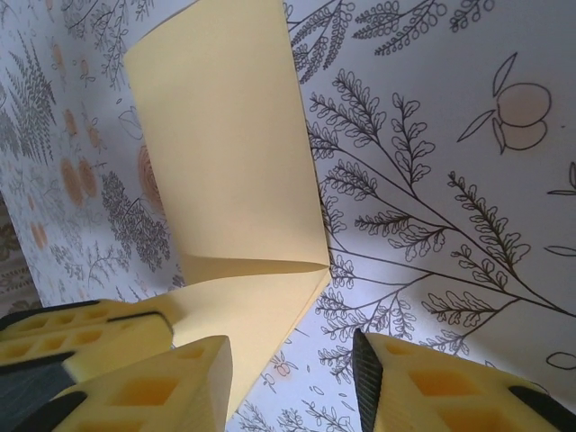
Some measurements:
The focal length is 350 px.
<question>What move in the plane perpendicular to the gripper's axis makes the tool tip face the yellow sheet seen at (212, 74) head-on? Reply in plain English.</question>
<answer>In the wrist camera view, aligning the jaws with the yellow sheet seen at (212, 74) takes a move of 3 centimeters to the left and 6 centimeters up.</answer>
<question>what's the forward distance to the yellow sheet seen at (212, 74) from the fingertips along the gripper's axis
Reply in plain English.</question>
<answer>The along-axis distance from the fingertips to the yellow sheet seen at (212, 74) works out to 7 centimeters.</answer>
